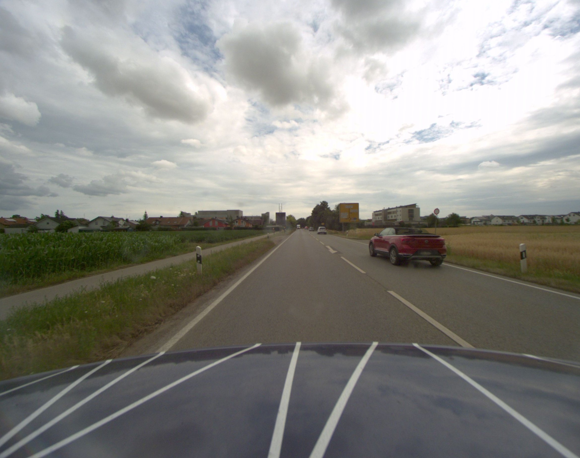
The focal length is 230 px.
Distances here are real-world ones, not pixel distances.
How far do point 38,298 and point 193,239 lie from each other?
20.4m

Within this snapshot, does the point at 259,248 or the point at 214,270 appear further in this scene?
the point at 259,248

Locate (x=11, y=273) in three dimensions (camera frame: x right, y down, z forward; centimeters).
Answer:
(-895, 145, 773)

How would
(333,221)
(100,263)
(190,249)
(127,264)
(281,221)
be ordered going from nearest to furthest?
(100,263), (127,264), (190,249), (281,221), (333,221)

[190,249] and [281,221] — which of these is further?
[281,221]

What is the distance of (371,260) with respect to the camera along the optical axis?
10851mm

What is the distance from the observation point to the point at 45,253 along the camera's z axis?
31.0 feet

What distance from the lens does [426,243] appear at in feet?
21.5

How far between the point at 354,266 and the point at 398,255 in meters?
1.73

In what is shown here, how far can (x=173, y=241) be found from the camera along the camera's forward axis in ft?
60.1

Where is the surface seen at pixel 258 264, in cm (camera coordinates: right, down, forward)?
(-139, 158, 1025)

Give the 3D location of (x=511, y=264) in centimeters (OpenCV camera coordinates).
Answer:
(846, 133, 829)

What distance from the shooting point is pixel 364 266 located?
8938 mm

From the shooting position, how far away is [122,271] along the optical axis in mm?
10418

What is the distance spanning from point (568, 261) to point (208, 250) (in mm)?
19843

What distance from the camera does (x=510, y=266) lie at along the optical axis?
7718 millimetres

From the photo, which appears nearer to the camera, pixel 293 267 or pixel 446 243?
pixel 446 243

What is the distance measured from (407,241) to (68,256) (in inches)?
509

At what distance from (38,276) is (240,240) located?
75.2 ft

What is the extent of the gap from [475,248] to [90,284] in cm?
1233

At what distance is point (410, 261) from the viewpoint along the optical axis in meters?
7.13

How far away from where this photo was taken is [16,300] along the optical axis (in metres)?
6.61

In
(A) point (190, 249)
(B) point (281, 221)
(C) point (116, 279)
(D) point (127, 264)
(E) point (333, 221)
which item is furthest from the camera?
(E) point (333, 221)
